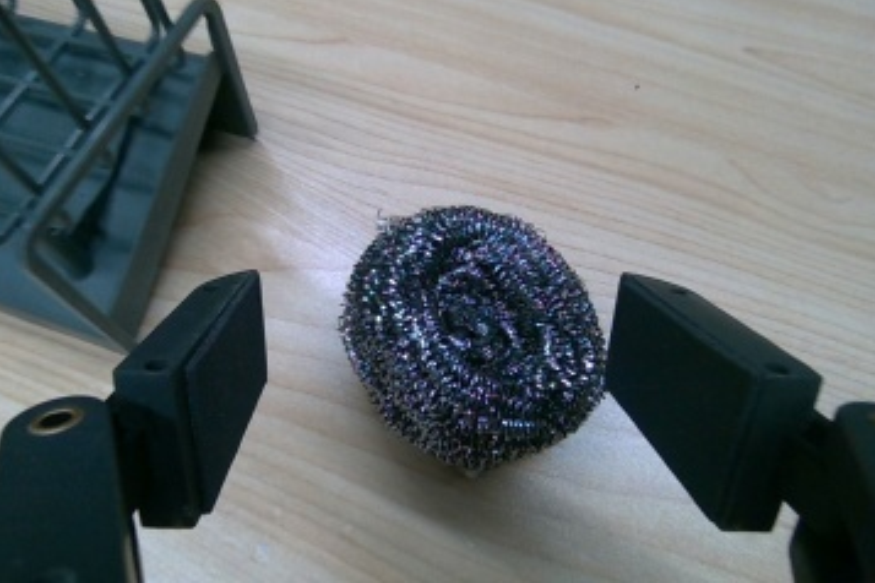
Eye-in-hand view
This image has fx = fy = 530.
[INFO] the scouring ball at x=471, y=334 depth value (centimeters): 12.8
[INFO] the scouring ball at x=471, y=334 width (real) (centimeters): 6.1
